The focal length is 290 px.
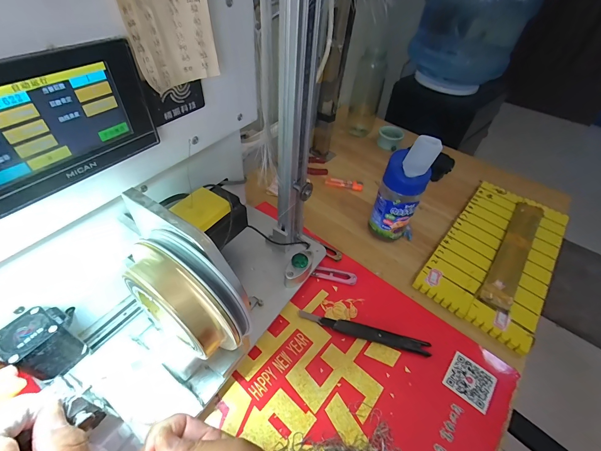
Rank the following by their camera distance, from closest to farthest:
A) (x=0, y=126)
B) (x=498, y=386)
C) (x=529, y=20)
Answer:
(x=0, y=126) → (x=498, y=386) → (x=529, y=20)

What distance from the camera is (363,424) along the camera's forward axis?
0.320 metres

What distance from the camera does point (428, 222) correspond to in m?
0.547

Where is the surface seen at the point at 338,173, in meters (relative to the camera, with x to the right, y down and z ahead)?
(0.084, -0.117, 0.642)

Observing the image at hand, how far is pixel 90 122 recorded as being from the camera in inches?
8.46

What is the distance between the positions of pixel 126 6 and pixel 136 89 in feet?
0.174

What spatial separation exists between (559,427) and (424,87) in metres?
1.474

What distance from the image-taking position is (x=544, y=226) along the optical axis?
54.1cm

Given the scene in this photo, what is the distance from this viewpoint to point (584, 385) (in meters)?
1.143

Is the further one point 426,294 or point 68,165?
point 426,294

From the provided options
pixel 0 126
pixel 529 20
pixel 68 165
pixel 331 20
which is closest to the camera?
pixel 0 126

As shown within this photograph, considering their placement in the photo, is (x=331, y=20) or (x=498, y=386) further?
(x=331, y=20)

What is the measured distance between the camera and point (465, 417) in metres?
0.329

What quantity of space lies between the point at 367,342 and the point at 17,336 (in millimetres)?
366

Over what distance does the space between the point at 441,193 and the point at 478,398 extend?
39.8 cm

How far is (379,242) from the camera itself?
1.654 ft

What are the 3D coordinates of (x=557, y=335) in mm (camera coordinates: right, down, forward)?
(1035, 444, 1155)

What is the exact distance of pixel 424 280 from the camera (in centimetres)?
44.8

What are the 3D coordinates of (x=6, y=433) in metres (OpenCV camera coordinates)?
(-0.154, 0.109, 0.150)

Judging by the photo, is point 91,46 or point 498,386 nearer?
point 91,46

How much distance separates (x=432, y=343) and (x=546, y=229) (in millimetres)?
350

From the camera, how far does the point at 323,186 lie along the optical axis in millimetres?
590

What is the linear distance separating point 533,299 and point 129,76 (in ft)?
1.882
